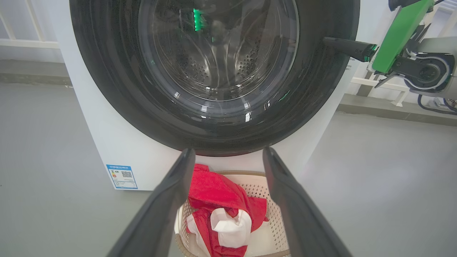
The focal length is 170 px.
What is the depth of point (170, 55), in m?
0.369
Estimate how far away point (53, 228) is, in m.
0.459
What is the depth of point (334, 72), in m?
0.325
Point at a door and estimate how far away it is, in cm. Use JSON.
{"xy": [217, 71], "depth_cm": 39.6}
